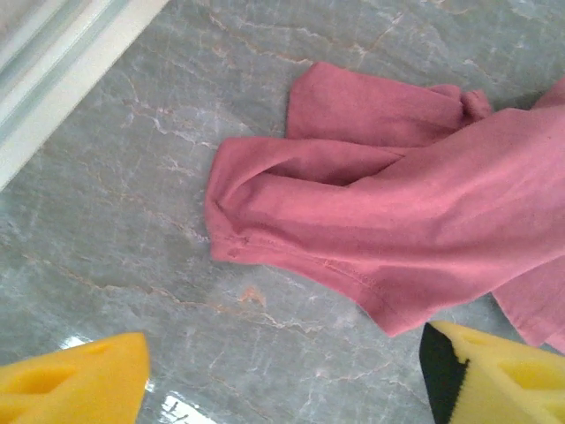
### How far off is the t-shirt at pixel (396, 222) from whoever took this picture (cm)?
~23.0 centimetres

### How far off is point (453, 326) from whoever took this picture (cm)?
~8.1 centimetres

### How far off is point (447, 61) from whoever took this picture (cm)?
~27.2 centimetres

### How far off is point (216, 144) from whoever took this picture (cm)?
~24.1 centimetres

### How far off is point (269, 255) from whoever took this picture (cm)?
~24.4 centimetres

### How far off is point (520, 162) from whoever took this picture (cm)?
~22.0 centimetres

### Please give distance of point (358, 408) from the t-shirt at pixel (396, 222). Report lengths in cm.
~15.3 centimetres

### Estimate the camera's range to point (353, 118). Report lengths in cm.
~24.9 centimetres

